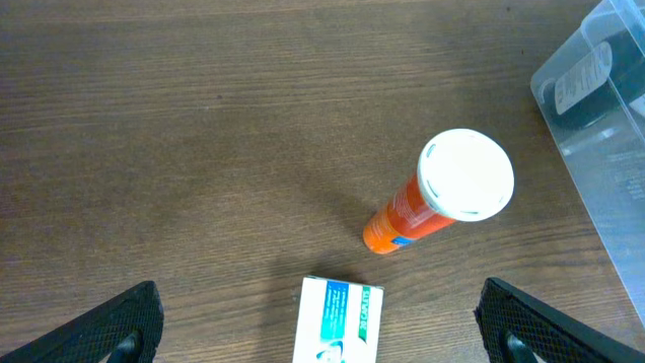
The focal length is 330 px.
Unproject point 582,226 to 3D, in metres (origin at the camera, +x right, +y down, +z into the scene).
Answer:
(0.205, 0.036, 0.256)

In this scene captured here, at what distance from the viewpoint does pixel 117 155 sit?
0.840ft

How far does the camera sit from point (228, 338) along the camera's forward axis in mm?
217

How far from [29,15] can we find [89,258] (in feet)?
0.78

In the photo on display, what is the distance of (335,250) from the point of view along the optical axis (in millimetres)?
240

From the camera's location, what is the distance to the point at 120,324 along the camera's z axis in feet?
0.25

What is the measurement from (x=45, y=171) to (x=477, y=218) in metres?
0.30

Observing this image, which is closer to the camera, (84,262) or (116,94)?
(84,262)

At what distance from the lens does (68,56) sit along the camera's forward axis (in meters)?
0.28

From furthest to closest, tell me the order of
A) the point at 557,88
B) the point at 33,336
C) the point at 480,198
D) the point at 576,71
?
1. the point at 557,88
2. the point at 576,71
3. the point at 33,336
4. the point at 480,198

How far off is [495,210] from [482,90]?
21.8 centimetres

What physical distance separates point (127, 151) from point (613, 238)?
369 mm

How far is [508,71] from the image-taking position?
0.30 m

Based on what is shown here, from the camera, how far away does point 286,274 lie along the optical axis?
233mm

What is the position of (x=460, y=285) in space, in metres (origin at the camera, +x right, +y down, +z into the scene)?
(0.100, 0.075, 0.236)

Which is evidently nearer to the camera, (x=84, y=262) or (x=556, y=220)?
(x=84, y=262)

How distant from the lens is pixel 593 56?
22.2cm

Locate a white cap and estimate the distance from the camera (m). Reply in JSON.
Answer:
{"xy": [444, 197], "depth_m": 0.113}
